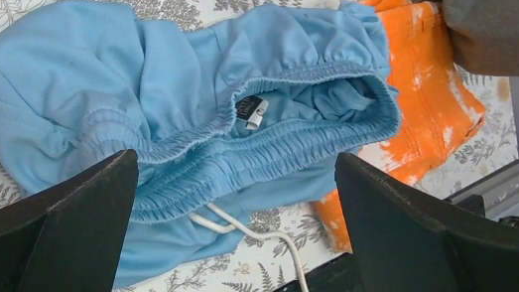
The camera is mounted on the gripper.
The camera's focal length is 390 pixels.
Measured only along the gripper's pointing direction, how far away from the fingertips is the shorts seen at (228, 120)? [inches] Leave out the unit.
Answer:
4.0
